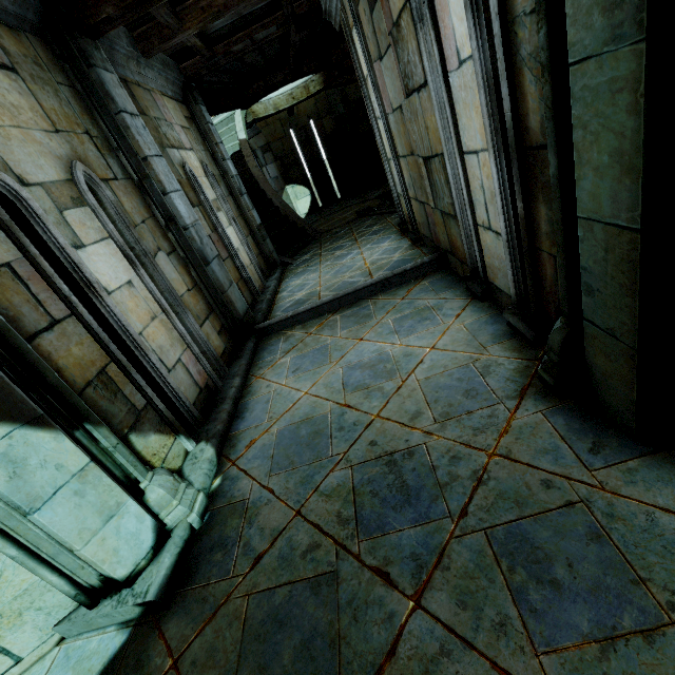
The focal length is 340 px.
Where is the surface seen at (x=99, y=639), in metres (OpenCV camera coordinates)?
(-1.45, 1.84, 2.05)

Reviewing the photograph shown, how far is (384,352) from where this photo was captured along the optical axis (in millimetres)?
3525

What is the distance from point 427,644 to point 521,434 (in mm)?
1254

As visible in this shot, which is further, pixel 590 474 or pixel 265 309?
pixel 265 309

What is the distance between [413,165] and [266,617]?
501cm

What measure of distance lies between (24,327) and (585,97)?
3.14 metres

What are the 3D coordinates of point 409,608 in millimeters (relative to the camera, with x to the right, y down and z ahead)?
(341, 1278, 1595)

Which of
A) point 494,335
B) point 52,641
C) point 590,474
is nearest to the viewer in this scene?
point 590,474

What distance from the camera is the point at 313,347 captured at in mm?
4246

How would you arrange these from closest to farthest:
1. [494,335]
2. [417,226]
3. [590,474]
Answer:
[590,474] → [494,335] → [417,226]

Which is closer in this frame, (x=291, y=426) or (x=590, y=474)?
(x=590, y=474)

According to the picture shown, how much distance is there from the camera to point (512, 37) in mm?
1791

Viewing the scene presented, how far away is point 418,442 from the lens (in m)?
2.39

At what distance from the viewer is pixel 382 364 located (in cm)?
336

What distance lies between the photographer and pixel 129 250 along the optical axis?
3.26 meters

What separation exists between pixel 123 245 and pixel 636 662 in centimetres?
422

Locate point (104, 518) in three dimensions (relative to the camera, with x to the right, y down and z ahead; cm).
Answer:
(-139, 108, 202)

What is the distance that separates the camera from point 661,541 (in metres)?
1.45

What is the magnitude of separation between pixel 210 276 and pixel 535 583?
176 inches

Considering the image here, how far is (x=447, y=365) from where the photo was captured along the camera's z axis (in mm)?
2969

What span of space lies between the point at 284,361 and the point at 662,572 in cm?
355

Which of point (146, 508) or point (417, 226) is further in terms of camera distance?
point (417, 226)

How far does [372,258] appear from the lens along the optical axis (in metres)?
6.41
